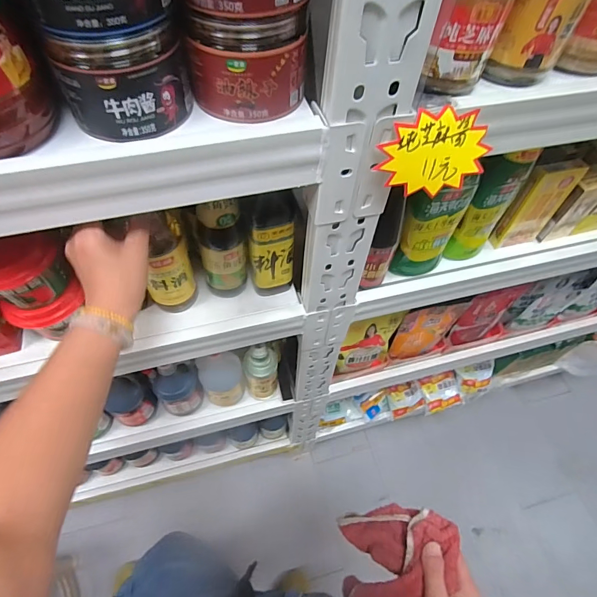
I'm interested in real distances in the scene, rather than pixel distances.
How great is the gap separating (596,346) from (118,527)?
171.0 cm

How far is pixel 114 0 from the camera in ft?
0.777

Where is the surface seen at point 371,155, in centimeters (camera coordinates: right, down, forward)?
(6.7, -13.2, 36.5)

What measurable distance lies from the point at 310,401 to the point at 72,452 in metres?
0.653

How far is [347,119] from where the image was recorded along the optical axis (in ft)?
1.075

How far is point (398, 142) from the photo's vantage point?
1.151ft

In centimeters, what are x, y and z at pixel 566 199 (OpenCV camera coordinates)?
(40.5, -15.1, 61.1)

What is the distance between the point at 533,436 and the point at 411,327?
3.628ft

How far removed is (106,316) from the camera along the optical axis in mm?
351

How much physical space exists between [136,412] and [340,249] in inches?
22.43

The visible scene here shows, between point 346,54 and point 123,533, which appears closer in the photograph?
point 346,54

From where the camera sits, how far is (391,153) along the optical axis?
1.172 feet

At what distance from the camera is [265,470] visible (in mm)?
1363

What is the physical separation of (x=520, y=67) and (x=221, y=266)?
1.272 ft

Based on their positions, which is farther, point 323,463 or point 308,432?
point 323,463

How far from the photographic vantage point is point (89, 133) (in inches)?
12.45

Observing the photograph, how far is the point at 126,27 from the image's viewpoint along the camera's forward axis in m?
0.252

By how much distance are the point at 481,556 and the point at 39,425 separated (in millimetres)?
1461

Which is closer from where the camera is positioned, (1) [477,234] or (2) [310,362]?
(1) [477,234]

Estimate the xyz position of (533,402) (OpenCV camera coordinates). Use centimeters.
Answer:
(92.7, 41.2, 160.6)

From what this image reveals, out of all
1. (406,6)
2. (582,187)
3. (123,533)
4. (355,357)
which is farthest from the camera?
(123,533)

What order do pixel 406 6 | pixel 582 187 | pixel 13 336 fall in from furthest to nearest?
pixel 582 187
pixel 13 336
pixel 406 6

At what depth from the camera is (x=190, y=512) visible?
1.292 meters
